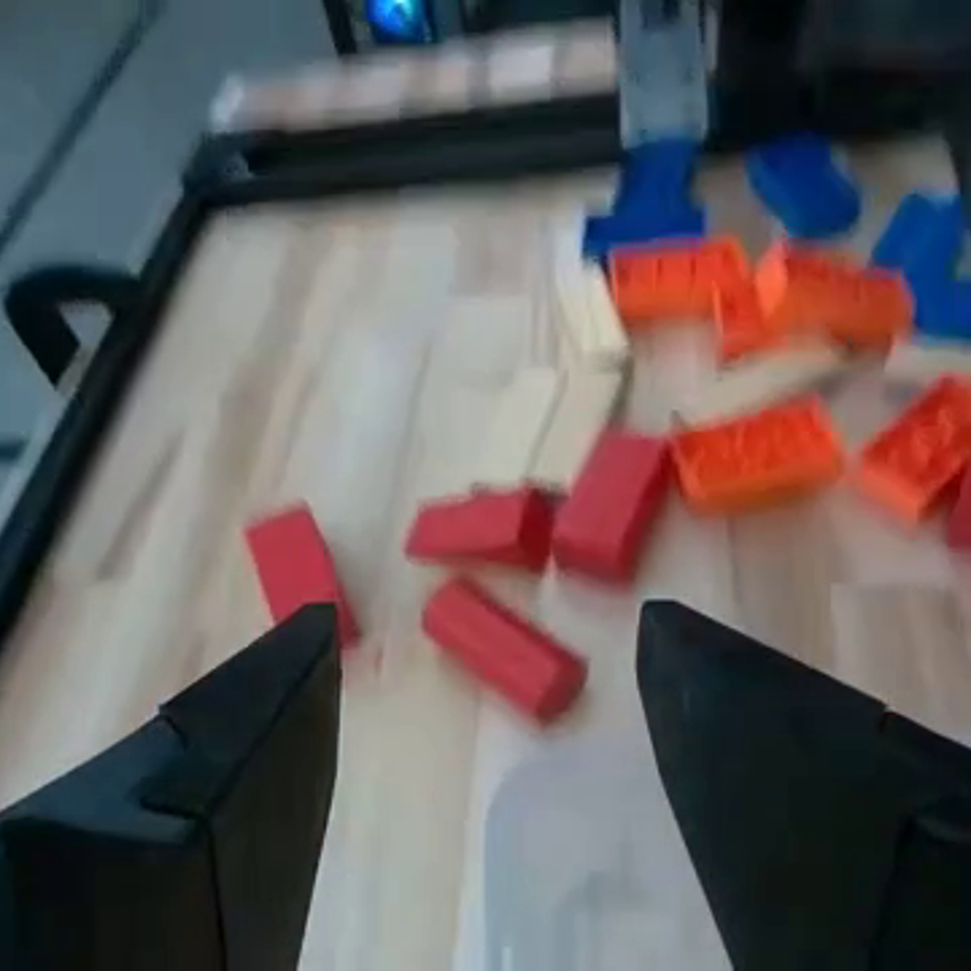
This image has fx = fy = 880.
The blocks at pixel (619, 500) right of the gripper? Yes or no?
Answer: yes
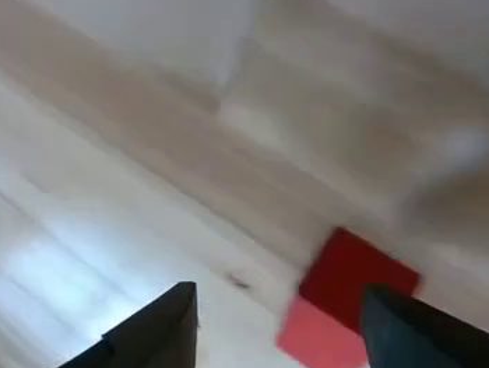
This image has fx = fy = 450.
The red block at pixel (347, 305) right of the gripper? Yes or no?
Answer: yes
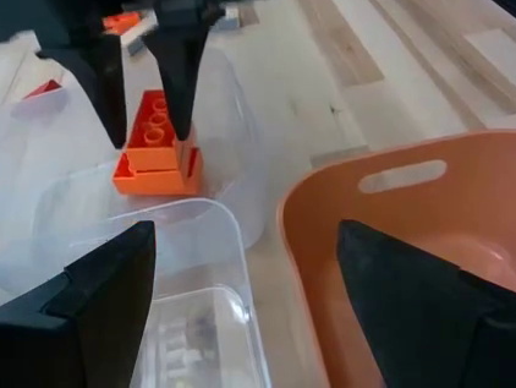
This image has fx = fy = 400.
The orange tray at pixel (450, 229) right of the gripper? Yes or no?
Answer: yes
